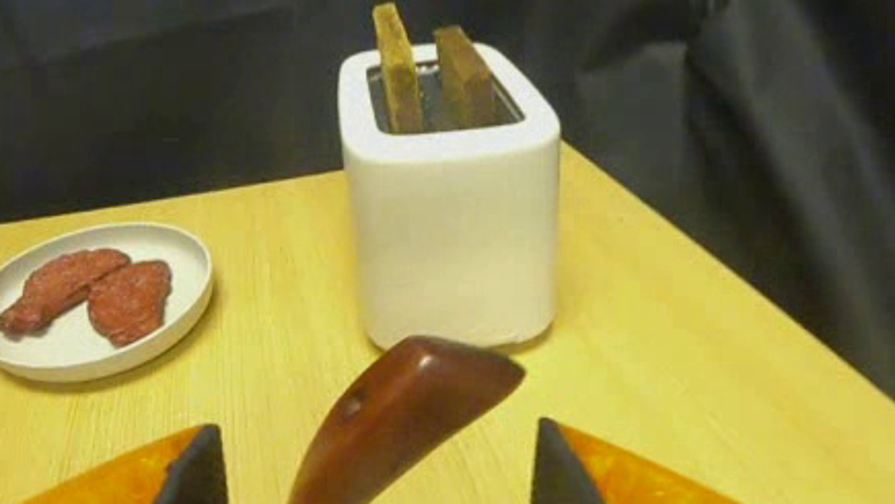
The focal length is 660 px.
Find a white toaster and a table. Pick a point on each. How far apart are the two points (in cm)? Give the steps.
White toaster: pixel (449, 200), depth ≈ 32.4 cm
Table: pixel (706, 375), depth ≈ 32.8 cm
Offset in the image plane ≈ 19.4 cm
Depth offset = 32.8 − 32.4 = 0.4 cm
Straight-line distance = √(offset in the image plane² + depth offset²) = √(19.4² + 0.4²) = 19.4 cm
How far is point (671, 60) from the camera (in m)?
0.800
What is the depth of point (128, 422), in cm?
34.3
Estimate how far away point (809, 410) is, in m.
0.282
